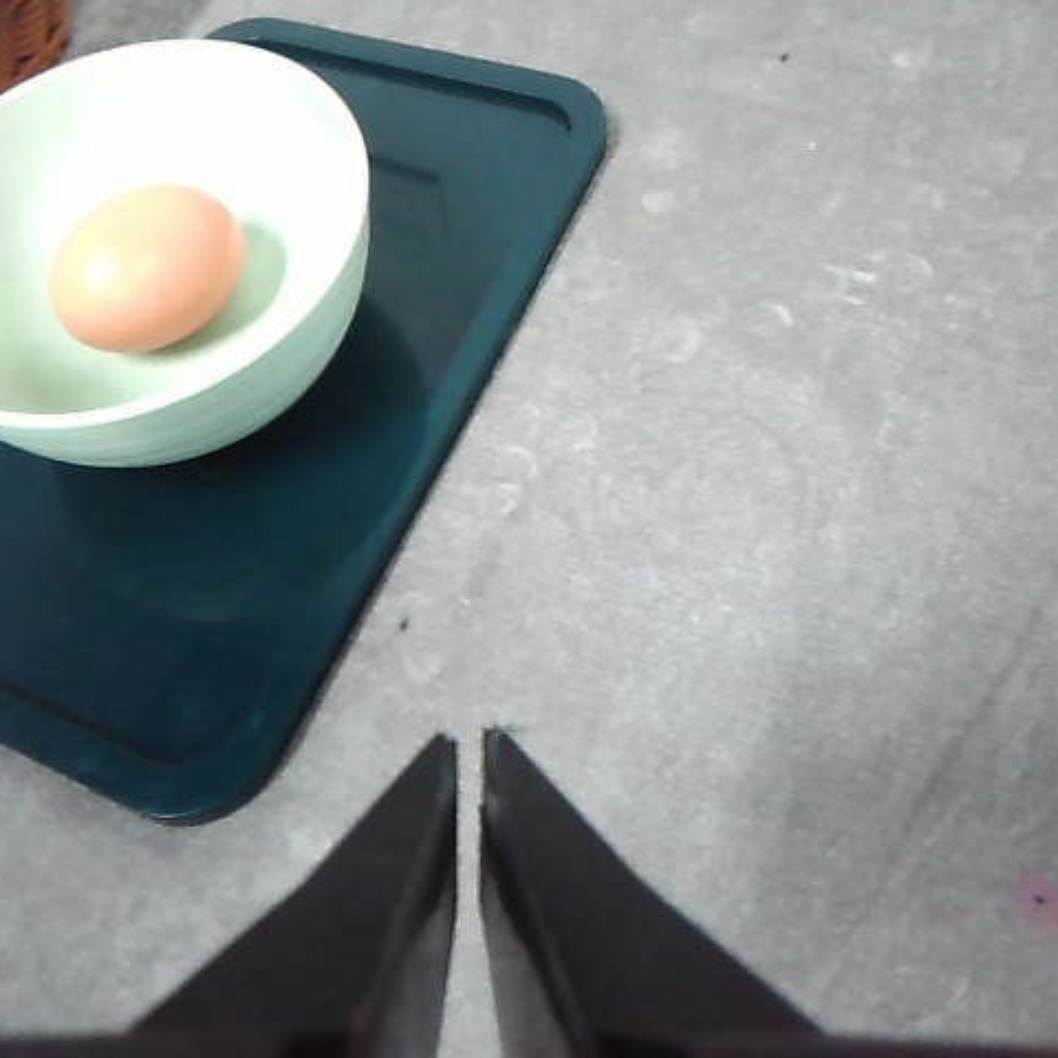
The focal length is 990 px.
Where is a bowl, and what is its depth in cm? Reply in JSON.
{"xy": [230, 120], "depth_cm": 29.7}
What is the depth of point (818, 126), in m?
0.33
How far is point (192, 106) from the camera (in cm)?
29.7
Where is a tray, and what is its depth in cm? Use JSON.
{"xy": [142, 629], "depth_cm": 26.9}
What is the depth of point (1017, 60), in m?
0.33
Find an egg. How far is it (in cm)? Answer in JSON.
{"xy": [146, 270], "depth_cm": 28.0}
